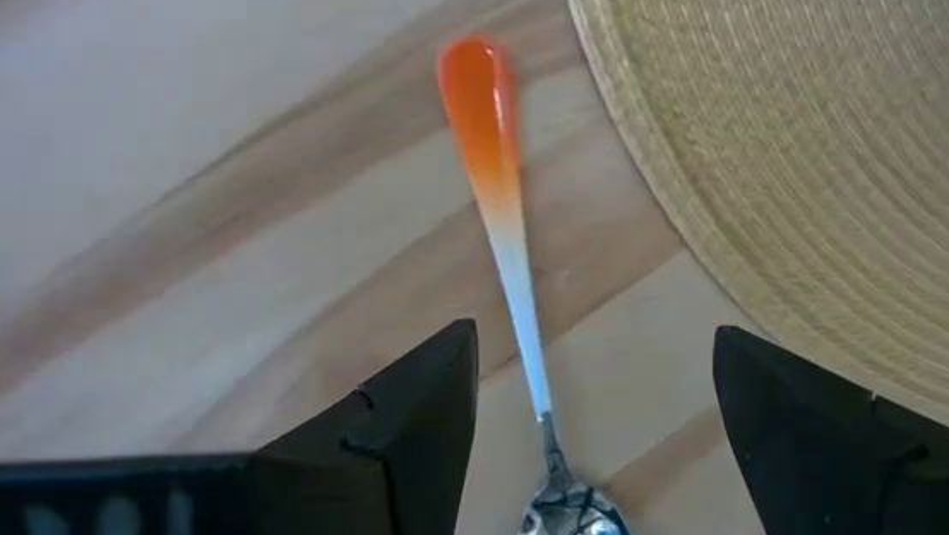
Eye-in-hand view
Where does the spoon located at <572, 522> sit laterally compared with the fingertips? Around 4 millimeters left.
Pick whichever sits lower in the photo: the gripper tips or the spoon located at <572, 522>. In the photo, the spoon located at <572, 522> appears lower than the gripper tips.
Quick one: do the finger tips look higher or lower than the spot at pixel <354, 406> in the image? In the image, the finger tips appear higher than the spot at pixel <354, 406>.
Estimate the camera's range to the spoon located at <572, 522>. Roughly 164 millimeters.
